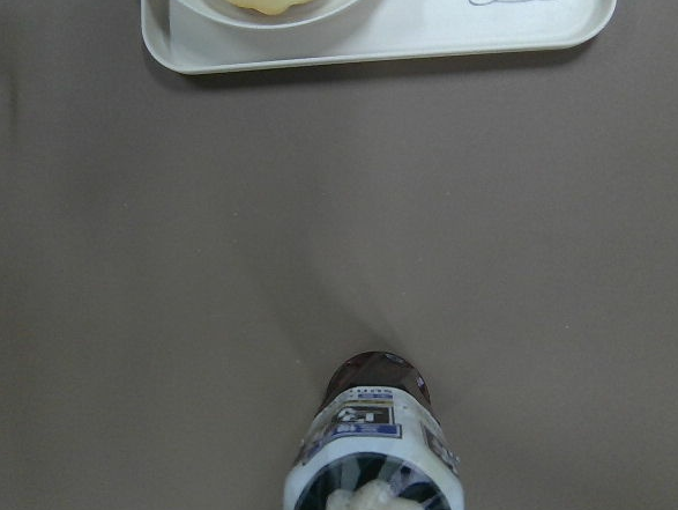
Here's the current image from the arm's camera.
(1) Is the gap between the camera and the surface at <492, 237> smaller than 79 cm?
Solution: yes
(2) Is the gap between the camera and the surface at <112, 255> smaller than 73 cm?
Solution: yes
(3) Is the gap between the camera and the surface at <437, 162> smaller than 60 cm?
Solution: yes
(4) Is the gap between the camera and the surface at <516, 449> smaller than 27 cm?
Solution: no
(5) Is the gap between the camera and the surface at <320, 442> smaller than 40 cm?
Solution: yes
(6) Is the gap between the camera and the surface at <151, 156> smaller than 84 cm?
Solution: yes
